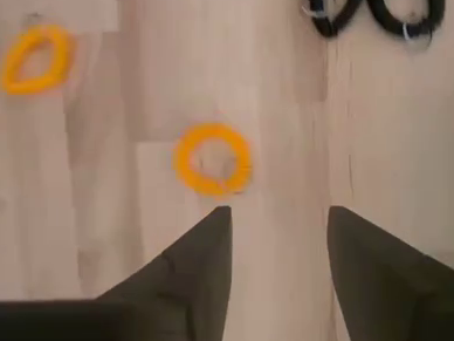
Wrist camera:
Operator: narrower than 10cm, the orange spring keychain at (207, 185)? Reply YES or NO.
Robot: YES.
